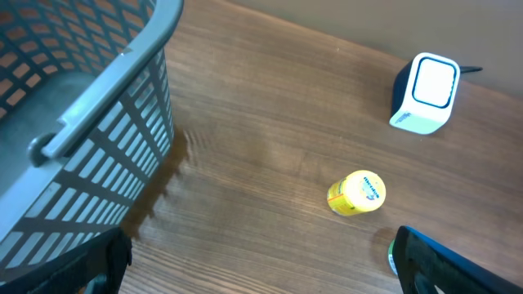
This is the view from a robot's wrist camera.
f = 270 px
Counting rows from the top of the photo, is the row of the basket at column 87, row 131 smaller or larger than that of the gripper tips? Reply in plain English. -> The row number is smaller for the basket at column 87, row 131.
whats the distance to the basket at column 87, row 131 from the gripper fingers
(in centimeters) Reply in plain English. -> The distance separating the basket at column 87, row 131 from the fingertips is 12.9 cm.
